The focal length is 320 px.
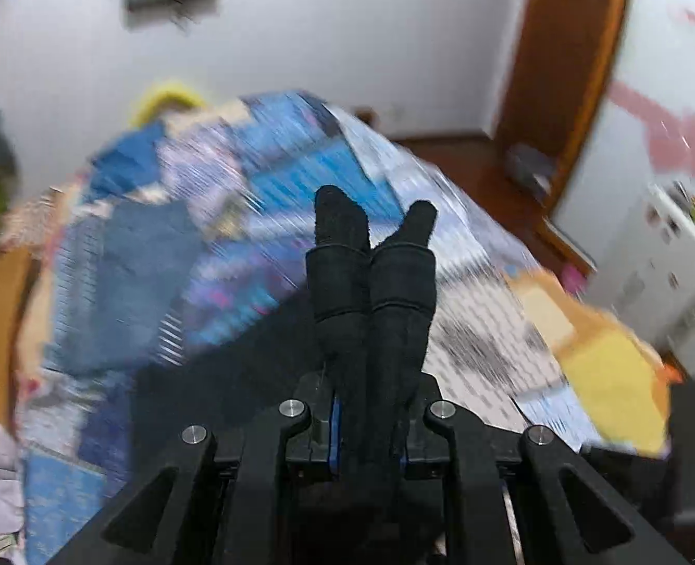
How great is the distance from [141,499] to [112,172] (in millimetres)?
710

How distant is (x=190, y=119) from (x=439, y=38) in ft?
5.241

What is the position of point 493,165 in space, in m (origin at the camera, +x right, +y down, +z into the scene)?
(0.971, -0.778, 1.881)

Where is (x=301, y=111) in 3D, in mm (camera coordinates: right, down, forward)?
(-109, -381, 643)

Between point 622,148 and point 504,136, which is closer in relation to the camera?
point 622,148

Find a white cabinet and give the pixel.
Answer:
(663, 255)

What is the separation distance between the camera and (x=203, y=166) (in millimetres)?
588

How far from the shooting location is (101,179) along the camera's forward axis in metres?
0.511

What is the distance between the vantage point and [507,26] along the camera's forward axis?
4.829 ft

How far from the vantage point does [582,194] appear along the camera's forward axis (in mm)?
1090

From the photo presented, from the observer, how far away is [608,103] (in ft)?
2.629

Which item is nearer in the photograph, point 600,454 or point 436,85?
point 600,454

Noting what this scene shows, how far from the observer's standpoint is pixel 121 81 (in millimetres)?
900

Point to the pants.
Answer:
(240, 383)

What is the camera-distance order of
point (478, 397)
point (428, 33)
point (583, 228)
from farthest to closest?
point (428, 33) > point (583, 228) > point (478, 397)

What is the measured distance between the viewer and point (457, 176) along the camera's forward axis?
1.709m

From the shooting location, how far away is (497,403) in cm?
24.8

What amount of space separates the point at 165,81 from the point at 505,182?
1.928m

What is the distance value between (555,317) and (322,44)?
152.7 centimetres
